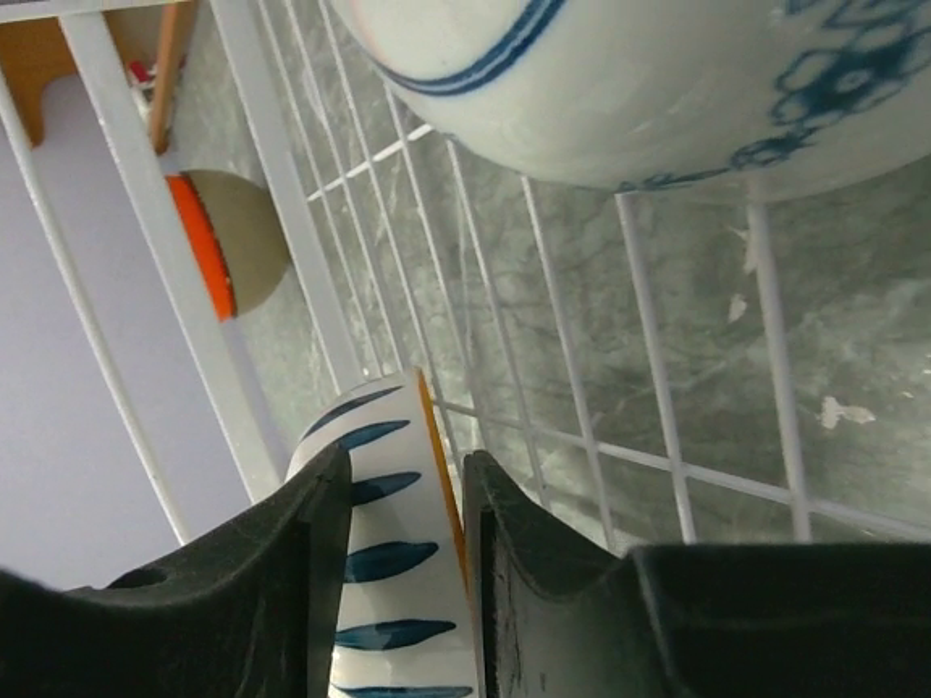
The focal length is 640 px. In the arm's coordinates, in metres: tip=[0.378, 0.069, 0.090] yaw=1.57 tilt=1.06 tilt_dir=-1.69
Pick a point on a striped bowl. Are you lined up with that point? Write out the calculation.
Striped bowl: at (390, 566)
Where the gripper would land if lowered straight down: (671, 344)
Gap right in the picture ≈ 0.013 m (as if seen from straight overhead; perspective puts the point's pixel left of the landing spot)
Gap up in the picture ≈ -0.019 m
Picture right, in the arm's axes = (cos(yaw), sin(yaw)) = (cos(1.57), sin(1.57)) = (0.001, 1.000)
Picture up, in the arm's axes = (-sin(yaw), cos(yaw)) = (-1.000, 0.001)
Move = gap right × picture right + gap up × picture up = 0.013 × (0.001, 1.000) + (-0.019) × (-1.000, 0.001) = (0.019, 0.013) m
New position = tip + move = (0.378, 0.069) + (0.019, 0.013) = (0.397, 0.082) m
Length of the move = √(0.019² + 0.013²) = 0.023 m
Lined up (within 0.02 m)? 0.023 ≥ 0.02, so no
